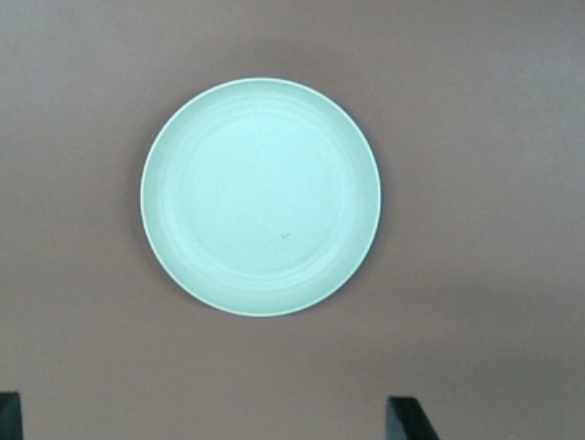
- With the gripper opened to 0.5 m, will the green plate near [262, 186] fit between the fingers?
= Yes
